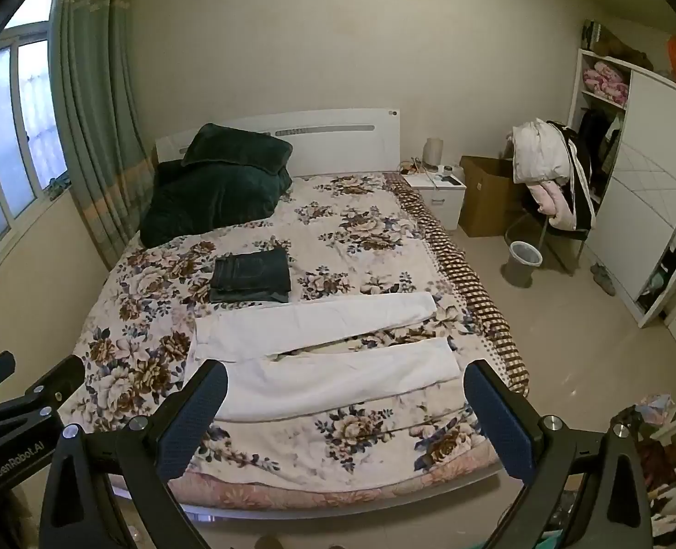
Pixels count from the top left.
Operator: Am I right that the surface at [280, 89] is closer to the camera than the surface at [189, 219], or not? (Y/N)
Robot: N
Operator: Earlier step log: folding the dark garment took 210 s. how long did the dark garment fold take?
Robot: 210 s
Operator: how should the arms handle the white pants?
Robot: Grip the fabric lightly by the waistband and hems, and lift slowly so it doesn't bunch up.
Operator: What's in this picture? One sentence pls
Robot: A bedroom with white trousers laid out on a floral-covered bed, and two gripper arms in the foreground.
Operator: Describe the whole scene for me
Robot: A bed with a floral cover fills the middle of the room, with dark green bedding near the headboard, a folded dark garment and a pair of white pants laid flat. To the right are a small bedside cabinet, a cardboard box, a chair piled with clothes, a bin and an open wardrobe. A window with a curtain is on the left, and two dark gripper arms reach in from the bottom.
